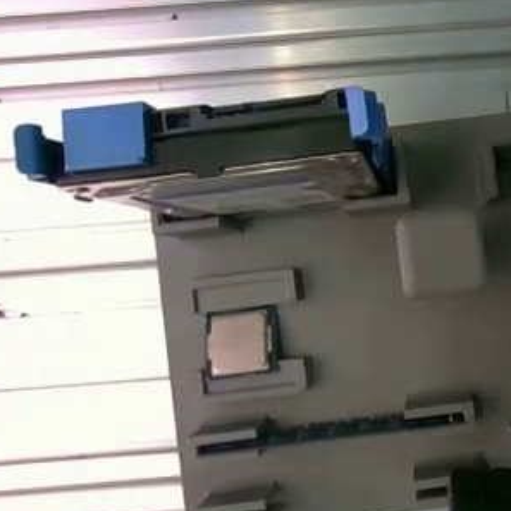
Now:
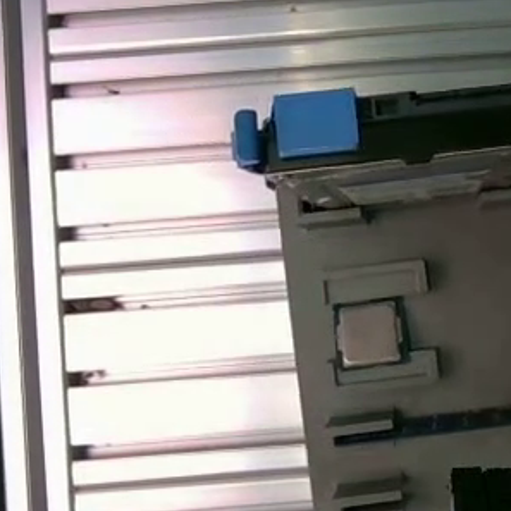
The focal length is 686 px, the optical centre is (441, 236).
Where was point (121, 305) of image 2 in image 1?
[0, 313]
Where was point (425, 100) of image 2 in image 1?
[218, 114]
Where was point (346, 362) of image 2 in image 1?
[215, 371]
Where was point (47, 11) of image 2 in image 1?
out of view
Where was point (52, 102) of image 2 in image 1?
out of view
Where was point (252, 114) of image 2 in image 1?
[35, 128]
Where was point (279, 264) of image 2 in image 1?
[156, 272]
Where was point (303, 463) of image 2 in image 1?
[176, 472]
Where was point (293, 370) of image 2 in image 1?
[167, 379]
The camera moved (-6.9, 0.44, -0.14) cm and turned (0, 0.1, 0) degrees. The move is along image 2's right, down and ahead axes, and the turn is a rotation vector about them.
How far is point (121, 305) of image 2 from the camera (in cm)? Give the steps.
Same point in image 1: (0, 313)
Lens distortion: too large to triangulate
Estimated depth ≈ 37.5 cm
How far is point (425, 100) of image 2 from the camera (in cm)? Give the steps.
Same point in image 1: (218, 114)
Lens distortion: small
Without the rotation = (218, 114) rotated by (0, -0.1, 0) degrees = (217, 114)
Parallax in x = 217 - 425 = -208 px
Pixels from centre = 217 - 441 = -224 px
Depth = (focal length × move right - pixels from centre × move ahead) / parallax = (686 × (-6.9) - (-224) × (-0.14)) / (-208) = (-4733.4 - 31.36) / (-208) = -4764.76 / (-208) = 22.9 cm
